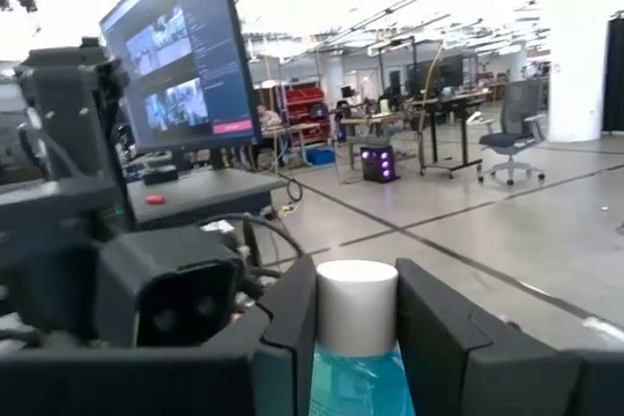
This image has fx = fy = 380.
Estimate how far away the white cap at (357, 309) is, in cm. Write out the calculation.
Physical size ≈ 2.4 cm
Endpoints: (357, 260), (357, 356)
Size in pixels = 356 - 260 = 96 px
Depth = focal length * physical size / size in pixels = 380 * 2.4 / 96 = 9.5 cm
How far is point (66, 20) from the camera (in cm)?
470.5
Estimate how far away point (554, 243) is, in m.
2.63
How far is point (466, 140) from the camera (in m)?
4.81
